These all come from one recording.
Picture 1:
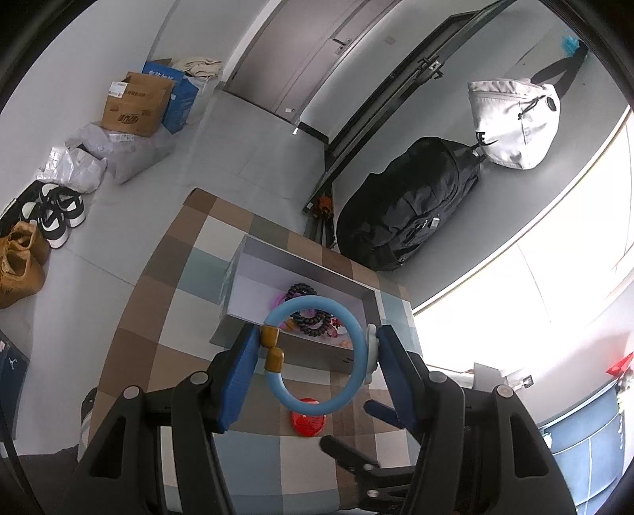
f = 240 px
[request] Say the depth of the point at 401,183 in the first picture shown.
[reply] 55.6 centimetres.
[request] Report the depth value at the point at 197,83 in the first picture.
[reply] 88.4 centimetres.
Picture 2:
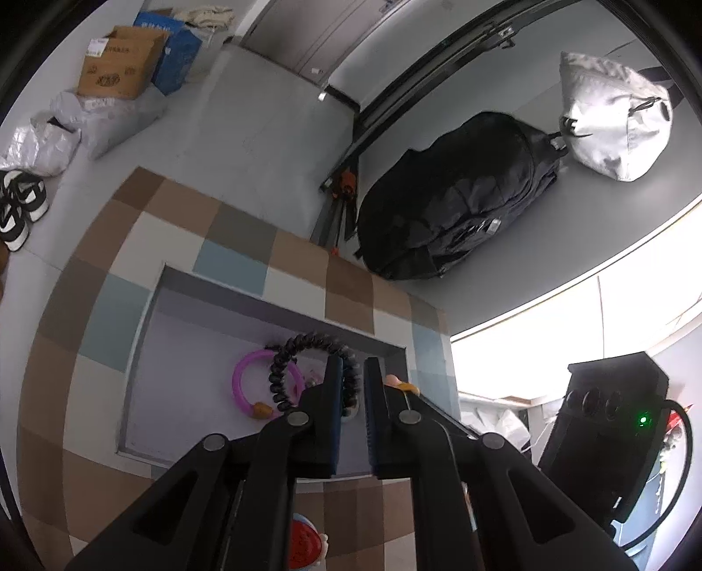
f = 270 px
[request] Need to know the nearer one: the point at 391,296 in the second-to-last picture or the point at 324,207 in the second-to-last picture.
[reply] The point at 391,296 in the second-to-last picture.
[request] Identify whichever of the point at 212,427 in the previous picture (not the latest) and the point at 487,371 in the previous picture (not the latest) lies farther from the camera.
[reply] The point at 487,371 in the previous picture (not the latest).
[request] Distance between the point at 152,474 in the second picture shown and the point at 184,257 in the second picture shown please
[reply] 15.6 centimetres.
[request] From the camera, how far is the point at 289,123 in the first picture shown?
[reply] 210.7 centimetres.
